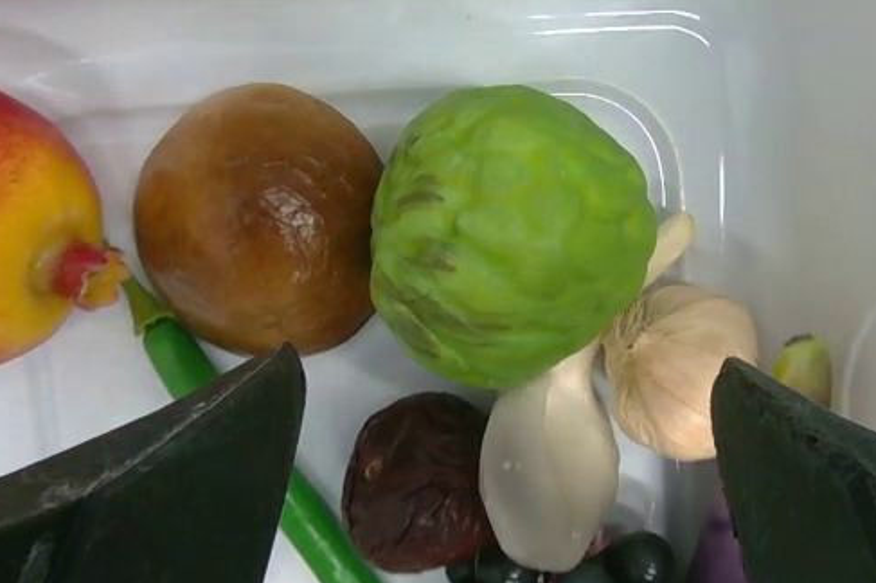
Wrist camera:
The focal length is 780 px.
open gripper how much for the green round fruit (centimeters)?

6.7cm.

